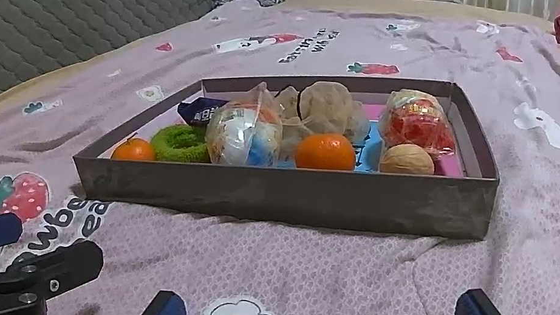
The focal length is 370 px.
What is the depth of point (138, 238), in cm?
21.6
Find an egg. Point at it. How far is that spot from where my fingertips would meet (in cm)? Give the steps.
Where the fingertips would meet: at (326, 294), depth ≈ 12.9 cm
Egg: at (402, 159), depth ≈ 22.2 cm
Ahead = object depth − fingertip depth = 22.2 − 12.9 = 9.3 cm
Right of the fingertips ≈ 4.7 cm
Down from the fingertips ≈ -5.6 cm
Straight-line distance = √(ahead² + right² + down²) = √(9.3² + 4.7² + (-5.6)²) = 11.8 cm
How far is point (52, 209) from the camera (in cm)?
23.2
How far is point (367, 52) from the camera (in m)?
0.603
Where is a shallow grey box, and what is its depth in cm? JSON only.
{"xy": [338, 200], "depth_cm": 21.2}
